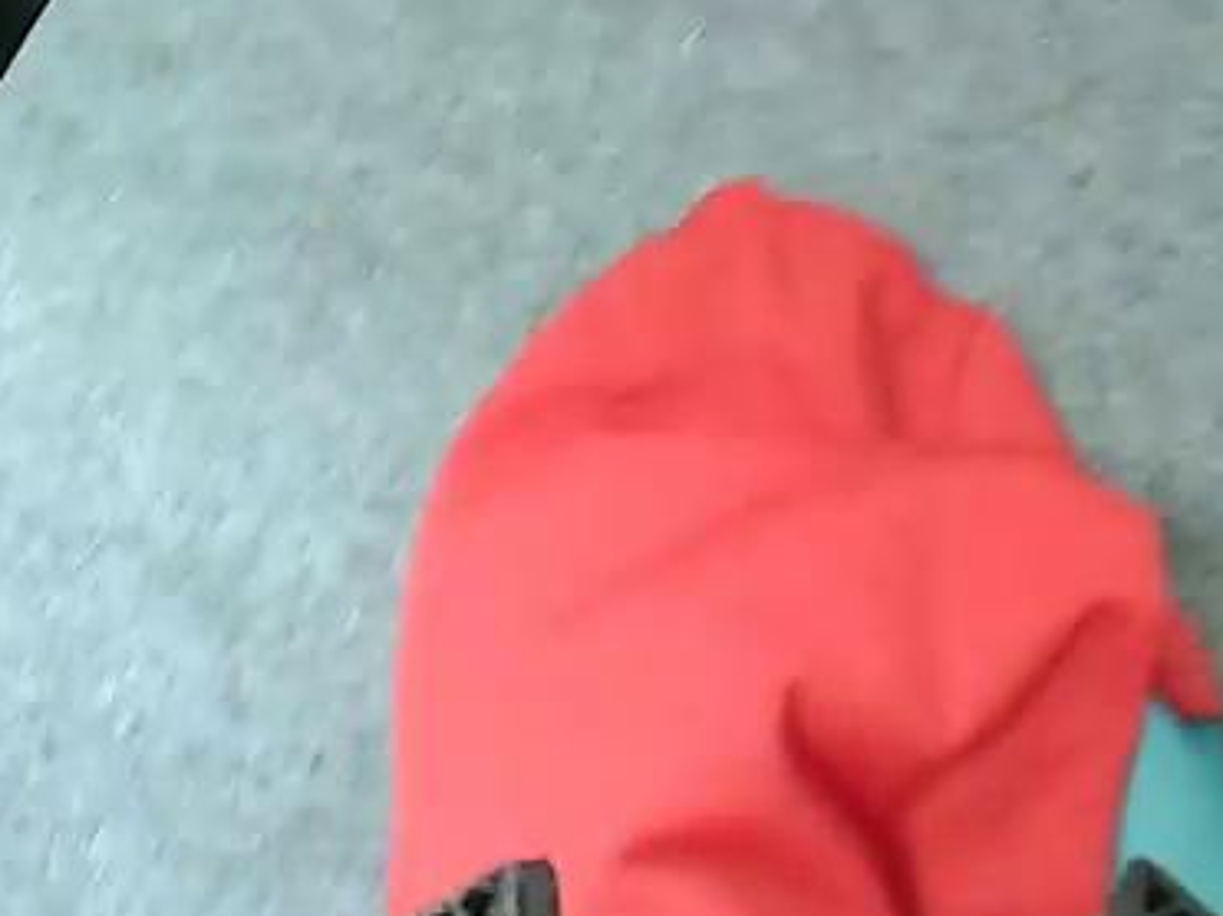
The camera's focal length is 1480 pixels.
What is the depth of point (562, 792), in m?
0.26
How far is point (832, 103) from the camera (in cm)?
39.9
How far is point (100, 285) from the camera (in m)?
0.42
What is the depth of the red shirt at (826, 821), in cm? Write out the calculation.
Physical span ~ 13.7 cm
Edge pixels: (397, 802), (1111, 835)
Span in pixels = sqrt((1111 - 397)**2 + (835 - 802)**2) = 715 px
Distance from the camera = focal length * physical span / span in pixels = 1480 * 13.7 / 715 = 28.4 cm
